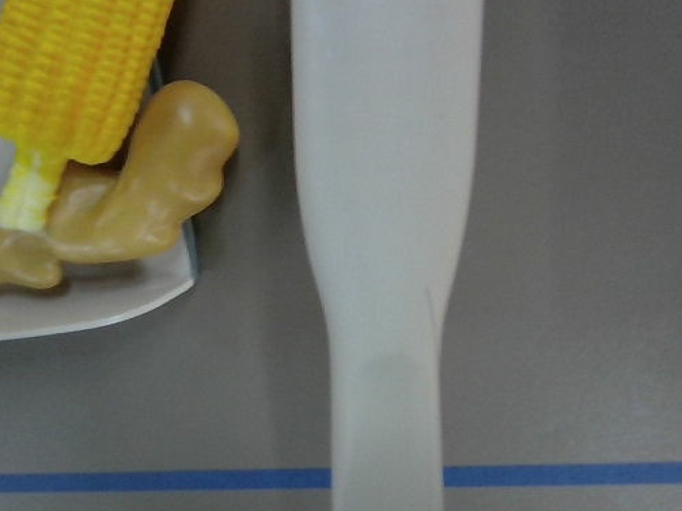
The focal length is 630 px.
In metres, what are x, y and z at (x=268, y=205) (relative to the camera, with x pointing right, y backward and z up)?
(-0.030, -0.258, 0.020)

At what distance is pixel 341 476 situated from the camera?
13.6 cm

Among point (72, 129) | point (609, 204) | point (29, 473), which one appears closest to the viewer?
point (72, 129)

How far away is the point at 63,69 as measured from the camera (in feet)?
0.693

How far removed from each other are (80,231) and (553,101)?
18.7cm

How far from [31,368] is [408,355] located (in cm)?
22.2

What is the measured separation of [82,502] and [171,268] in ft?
0.432

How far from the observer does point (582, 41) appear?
22.9 cm

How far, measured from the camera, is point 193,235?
26.4 cm

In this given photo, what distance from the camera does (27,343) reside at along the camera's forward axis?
0.937 feet

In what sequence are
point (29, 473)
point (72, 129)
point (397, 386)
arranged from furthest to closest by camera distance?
point (29, 473) → point (72, 129) → point (397, 386)

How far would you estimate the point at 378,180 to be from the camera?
13.2 centimetres

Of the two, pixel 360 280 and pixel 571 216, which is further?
pixel 571 216

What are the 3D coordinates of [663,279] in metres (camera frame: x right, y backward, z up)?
(0.126, -0.247, -0.009)

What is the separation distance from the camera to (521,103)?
0.236 m

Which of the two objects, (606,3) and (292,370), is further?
(292,370)

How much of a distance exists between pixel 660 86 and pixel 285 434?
0.207m

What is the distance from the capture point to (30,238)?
24.7 centimetres

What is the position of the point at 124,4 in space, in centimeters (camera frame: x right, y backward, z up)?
(-7.3, -20.8, 8.4)

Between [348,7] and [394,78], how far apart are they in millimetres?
17

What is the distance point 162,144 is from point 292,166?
52 mm

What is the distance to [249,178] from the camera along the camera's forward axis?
0.256 meters

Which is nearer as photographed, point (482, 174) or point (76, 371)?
point (482, 174)
